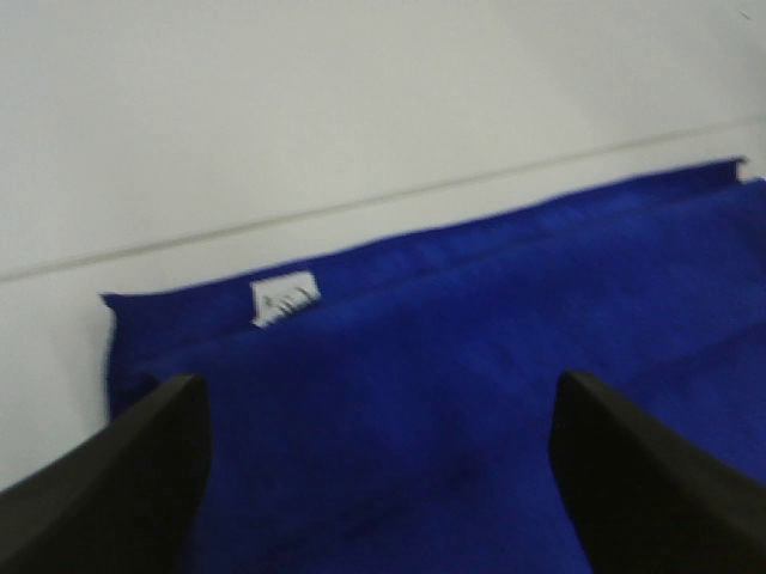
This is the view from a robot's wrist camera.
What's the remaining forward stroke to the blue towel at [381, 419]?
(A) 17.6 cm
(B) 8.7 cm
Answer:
(B) 8.7 cm
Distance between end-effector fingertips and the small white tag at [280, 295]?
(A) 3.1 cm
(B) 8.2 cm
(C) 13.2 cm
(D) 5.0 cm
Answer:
(C) 13.2 cm
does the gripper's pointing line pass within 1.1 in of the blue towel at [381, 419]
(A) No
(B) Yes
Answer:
(A) No
